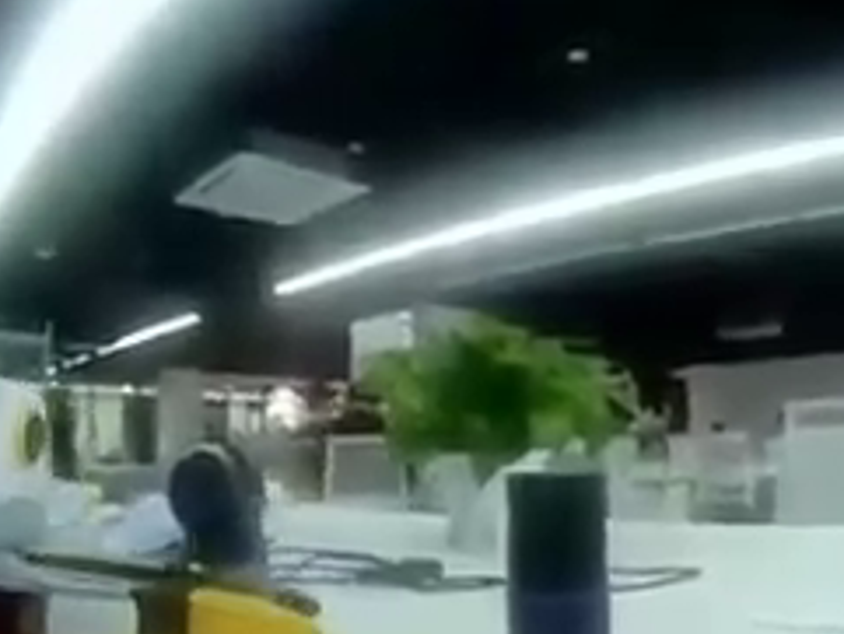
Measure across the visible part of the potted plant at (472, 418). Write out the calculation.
Actual size ≈ 25.6 cm
Opposite edges: (409, 467), (564, 347)
Size in pixels = √((564 - 409)² + (467 - 347)²) = 196 px
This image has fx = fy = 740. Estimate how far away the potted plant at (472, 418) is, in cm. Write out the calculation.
Distance = focal length × actual size / size in pixels = 740 × 25.6 / 196 = 96.7 cm
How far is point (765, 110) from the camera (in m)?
3.337
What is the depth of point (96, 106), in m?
2.936
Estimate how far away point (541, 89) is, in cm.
322.4
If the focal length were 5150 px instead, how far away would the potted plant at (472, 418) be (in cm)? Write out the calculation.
Distance = focal length × actual size / size in pixels = 5150 × 25.6 / 196 = 672.7 cm
